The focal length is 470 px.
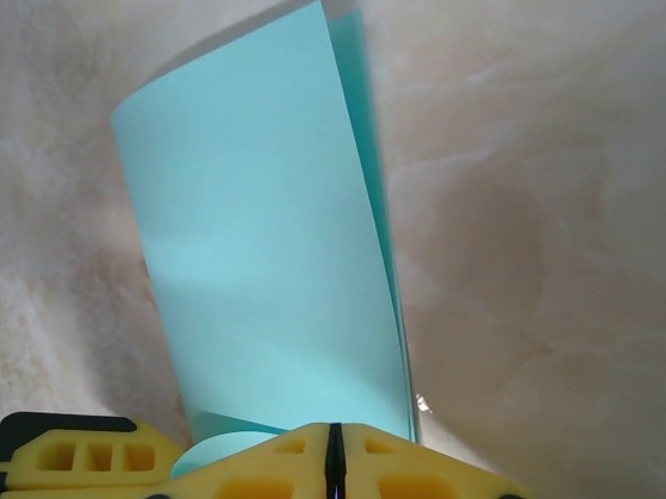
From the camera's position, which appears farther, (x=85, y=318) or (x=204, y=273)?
(x=85, y=318)

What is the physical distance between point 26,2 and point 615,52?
0.210 metres

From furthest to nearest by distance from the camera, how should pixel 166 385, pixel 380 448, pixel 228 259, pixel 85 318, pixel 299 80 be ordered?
pixel 85 318 > pixel 166 385 > pixel 228 259 > pixel 299 80 > pixel 380 448

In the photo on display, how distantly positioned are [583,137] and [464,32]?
26 mm

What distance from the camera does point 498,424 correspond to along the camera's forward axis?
3.46 inches

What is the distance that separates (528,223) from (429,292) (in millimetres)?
24

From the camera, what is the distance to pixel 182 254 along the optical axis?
0.475ft

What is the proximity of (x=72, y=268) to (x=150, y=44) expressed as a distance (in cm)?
11.7

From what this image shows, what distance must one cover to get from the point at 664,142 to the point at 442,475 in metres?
0.056

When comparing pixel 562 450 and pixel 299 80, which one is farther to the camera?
pixel 299 80

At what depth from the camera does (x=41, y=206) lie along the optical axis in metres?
0.218

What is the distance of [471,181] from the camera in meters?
0.083

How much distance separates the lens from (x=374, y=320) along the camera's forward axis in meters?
0.102

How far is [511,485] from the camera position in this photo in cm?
6.4

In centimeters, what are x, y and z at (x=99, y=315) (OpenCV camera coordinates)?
(-10.0, 2.8, 19.9)

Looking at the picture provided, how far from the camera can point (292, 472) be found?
69 mm

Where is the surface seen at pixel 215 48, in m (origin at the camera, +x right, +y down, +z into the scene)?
(-0.030, -0.051, 0.120)

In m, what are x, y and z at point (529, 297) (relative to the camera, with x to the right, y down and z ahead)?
(0.034, 0.008, 0.080)

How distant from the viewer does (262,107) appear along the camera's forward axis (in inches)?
4.37

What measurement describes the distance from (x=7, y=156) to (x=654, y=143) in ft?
0.884

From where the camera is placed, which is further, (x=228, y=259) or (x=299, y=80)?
(x=228, y=259)

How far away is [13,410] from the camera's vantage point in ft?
1.102

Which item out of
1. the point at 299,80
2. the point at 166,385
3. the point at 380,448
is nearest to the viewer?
the point at 380,448
